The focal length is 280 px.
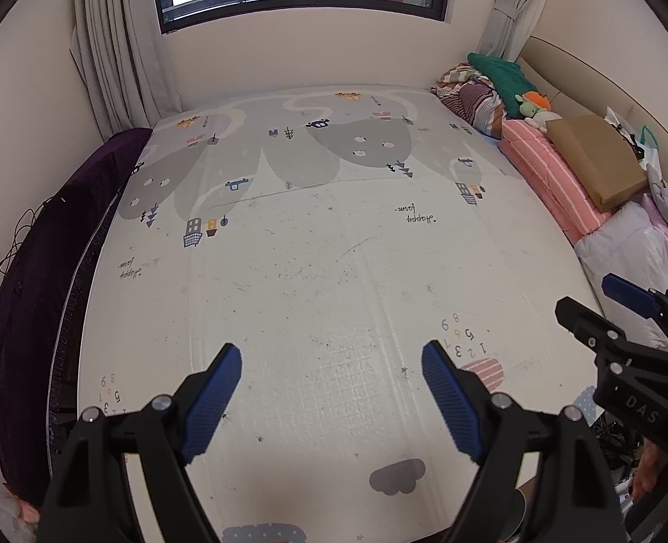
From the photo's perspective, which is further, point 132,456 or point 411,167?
point 411,167

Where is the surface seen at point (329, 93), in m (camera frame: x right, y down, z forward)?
(-0.022, -0.883, 1.165)

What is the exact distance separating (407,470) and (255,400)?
31.1 centimetres

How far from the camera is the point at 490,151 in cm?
95.9

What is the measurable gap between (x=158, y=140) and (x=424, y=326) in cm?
130.1

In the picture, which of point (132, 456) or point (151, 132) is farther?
point (151, 132)

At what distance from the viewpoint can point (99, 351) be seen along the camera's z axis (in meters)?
0.470

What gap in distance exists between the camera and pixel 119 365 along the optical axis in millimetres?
460

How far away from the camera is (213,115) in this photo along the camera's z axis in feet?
3.419

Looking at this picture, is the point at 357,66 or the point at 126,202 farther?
the point at 357,66

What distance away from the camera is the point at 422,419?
17.59 inches

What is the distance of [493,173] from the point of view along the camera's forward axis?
2.822ft

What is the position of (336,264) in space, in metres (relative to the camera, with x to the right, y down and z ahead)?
(0.006, -0.015, 0.620)

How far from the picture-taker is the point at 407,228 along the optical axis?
2.249 feet

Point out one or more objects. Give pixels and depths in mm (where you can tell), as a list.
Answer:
- large printed play mat (320, 261): 622 mm
- purple cover (45, 270)
- pink striped quilt (549, 175): 729 mm
- brown cardboard box (594, 158)

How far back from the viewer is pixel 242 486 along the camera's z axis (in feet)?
1.190

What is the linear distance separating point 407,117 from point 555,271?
0.864m

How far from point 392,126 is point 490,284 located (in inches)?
28.97
